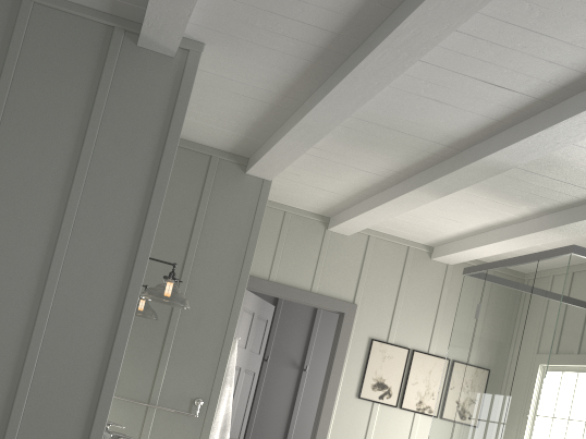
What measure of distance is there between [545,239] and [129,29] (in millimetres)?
2977

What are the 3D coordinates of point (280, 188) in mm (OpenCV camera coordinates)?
(-88, -209, 6750)

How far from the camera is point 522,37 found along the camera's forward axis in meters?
3.52

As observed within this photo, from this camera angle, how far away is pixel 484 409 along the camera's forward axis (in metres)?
4.91

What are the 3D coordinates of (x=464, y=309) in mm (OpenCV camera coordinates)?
(983, 521, 5530)

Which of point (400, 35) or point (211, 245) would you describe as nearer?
point (400, 35)

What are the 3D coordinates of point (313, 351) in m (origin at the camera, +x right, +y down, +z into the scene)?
(0.18, 1.17, 8.47)

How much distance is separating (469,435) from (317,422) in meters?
2.24

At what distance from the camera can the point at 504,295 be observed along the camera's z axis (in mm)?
5075

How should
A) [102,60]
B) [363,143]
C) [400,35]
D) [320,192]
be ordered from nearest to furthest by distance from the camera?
[400,35] → [102,60] → [363,143] → [320,192]

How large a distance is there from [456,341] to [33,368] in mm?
2549

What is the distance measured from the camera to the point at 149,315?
550 centimetres

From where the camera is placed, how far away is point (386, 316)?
23.9ft

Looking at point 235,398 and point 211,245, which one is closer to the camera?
point 211,245

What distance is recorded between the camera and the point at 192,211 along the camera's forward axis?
601 centimetres

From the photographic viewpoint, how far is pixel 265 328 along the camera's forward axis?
774 cm

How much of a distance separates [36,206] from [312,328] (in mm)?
4716

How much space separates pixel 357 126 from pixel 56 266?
1.76 meters

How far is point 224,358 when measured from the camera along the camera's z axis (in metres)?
5.92

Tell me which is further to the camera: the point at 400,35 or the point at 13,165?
the point at 13,165

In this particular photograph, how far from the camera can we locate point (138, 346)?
5.81 m

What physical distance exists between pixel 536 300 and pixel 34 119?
8.22 feet

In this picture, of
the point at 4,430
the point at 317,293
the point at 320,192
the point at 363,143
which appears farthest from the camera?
the point at 317,293
